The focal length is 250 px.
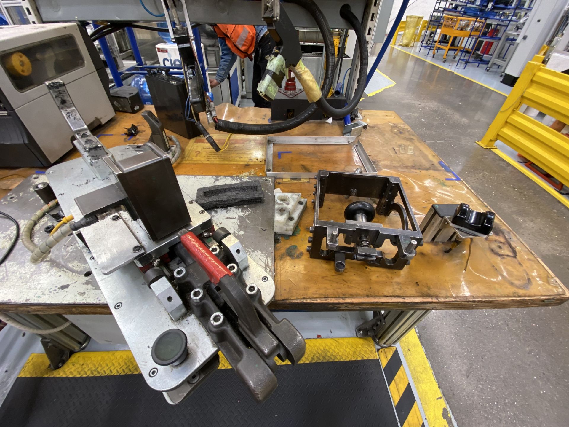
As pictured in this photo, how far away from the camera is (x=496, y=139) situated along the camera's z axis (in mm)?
2650

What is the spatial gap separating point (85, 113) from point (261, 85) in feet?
3.02

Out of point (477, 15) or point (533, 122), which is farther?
point (477, 15)

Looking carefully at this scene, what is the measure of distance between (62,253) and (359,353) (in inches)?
48.2

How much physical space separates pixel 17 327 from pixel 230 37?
7.74ft

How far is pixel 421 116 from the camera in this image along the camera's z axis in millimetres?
3363

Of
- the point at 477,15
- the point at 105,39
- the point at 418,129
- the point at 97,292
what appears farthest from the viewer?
the point at 477,15

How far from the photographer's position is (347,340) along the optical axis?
1.25 m

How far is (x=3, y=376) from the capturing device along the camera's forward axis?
109 centimetres

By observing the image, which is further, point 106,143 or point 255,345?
point 106,143

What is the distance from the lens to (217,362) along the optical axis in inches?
18.7

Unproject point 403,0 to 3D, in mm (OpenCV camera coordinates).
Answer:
(484, -864, 1034)

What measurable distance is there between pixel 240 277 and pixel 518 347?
162 cm

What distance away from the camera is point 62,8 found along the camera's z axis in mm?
962

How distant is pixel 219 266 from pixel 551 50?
4.96 metres

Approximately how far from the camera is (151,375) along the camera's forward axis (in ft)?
1.36

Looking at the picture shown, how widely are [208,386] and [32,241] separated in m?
0.86

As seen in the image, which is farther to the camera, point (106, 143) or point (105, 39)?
point (105, 39)

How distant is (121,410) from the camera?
102cm

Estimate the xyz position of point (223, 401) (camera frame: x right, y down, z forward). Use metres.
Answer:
(-0.25, 0.78, 1.06)

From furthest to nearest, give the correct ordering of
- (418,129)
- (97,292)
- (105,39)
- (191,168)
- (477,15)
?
(477,15) → (418,129) → (105,39) → (191,168) → (97,292)

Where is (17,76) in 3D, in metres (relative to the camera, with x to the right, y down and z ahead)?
(-0.91, -0.47, 0.87)

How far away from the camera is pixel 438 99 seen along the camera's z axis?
3855mm
